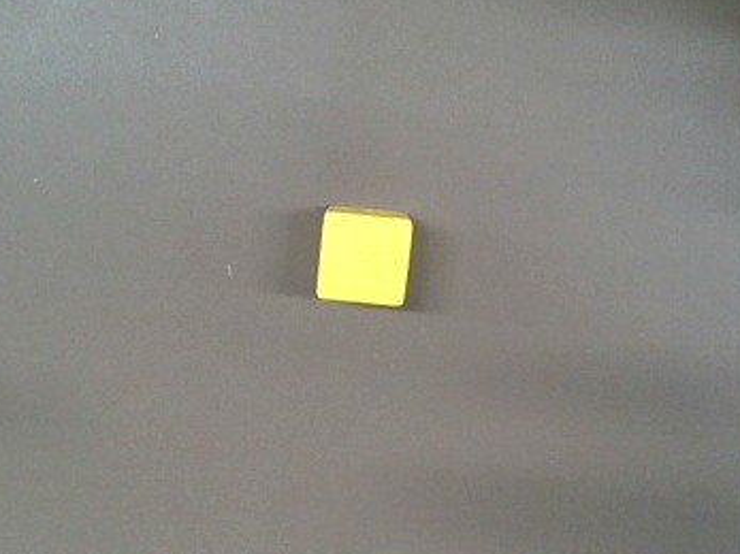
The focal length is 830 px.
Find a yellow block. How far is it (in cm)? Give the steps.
Position in the image: (367, 243)
Endpoints: (360, 301), (369, 210)
Apparent size = sqrt((369 - 360)^2 + (301 - 210)^2) = 91 px
Real size: about 5.1 cm
Distance = focal length * real size / apparent size = 830 * 5.1 / 91 = 46.5 cm
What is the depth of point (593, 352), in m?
0.516
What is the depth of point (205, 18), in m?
0.479
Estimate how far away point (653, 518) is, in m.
0.540
